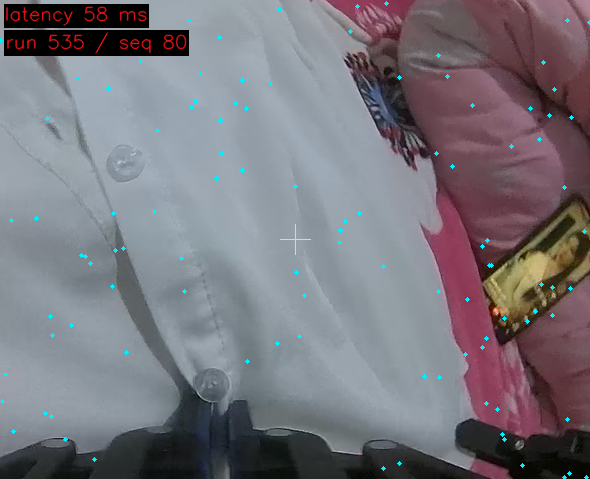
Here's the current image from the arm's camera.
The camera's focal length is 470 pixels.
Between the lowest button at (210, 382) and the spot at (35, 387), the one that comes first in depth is the spot at (35, 387).
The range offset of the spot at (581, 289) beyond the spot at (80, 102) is 291 mm.
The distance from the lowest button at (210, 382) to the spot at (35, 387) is 52 mm.
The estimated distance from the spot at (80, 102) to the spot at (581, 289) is 478 mm.
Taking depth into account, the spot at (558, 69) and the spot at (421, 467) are 391 mm apart.
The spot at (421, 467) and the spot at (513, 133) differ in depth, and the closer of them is the spot at (421, 467).
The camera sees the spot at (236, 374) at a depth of 141 mm.
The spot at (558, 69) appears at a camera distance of 348 mm.
